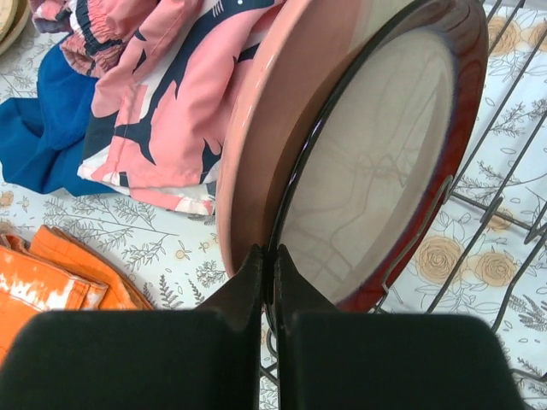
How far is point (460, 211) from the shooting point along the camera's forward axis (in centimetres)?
27.3

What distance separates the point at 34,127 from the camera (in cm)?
36.1

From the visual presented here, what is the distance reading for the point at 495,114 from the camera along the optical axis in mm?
279

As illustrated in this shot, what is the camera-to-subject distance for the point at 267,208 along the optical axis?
132mm

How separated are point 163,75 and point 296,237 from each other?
0.190m

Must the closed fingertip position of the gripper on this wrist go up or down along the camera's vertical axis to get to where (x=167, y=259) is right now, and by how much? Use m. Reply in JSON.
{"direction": "down", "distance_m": 0.030}

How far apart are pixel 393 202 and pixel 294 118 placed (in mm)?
141

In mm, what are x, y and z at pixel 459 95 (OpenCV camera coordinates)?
(119, -73, 214)

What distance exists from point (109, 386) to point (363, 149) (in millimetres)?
177

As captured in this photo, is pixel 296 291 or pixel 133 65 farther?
pixel 133 65

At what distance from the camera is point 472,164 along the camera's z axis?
0.277m

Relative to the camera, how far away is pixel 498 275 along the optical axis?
0.259m

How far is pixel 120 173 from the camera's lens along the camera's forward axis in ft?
0.865

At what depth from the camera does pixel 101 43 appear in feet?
0.845

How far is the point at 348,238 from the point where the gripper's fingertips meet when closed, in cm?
8.3

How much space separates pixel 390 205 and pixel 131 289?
0.792 feet

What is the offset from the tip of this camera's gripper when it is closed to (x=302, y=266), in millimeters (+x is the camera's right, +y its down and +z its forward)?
(17, 13, 40)

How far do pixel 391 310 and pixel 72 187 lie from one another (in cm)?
31.0

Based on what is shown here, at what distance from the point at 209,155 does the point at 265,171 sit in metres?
0.150

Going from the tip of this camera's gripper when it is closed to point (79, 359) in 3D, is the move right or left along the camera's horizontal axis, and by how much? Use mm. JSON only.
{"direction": "left", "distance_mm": 17}

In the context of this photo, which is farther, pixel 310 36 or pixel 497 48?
pixel 497 48

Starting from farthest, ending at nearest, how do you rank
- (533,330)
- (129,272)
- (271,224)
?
(129,272) > (533,330) > (271,224)

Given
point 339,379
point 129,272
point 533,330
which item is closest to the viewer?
point 339,379

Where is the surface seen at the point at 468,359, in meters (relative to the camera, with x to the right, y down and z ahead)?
(0.018, 0.014, 0.031)

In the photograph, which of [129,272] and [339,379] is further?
[129,272]

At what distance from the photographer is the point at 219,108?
0.261 m

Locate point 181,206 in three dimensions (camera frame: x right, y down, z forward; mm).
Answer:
(-73, -2, 266)
